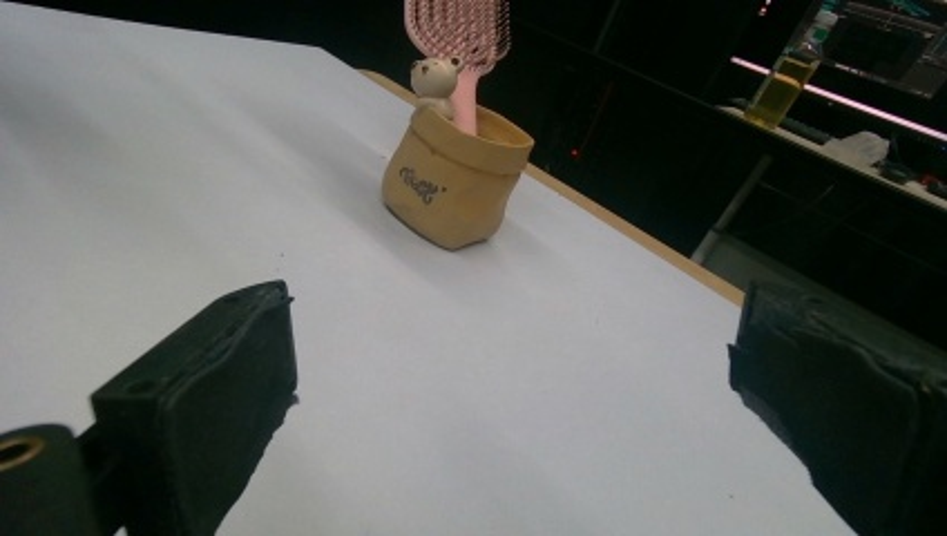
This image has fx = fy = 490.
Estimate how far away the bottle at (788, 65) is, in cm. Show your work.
Real span ≈ 7.8 cm
Edges: (778, 58), (808, 78)
Apparent span = sqrt((808 - 778)^2 + (78 - 58)^2) = 36 px
Distance from the camera = focal length * real span / apparent span = 490 * 7.8 / 36 = 106.2 cm
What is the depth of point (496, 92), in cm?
174.8
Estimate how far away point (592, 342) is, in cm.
28.0
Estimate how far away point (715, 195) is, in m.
1.549
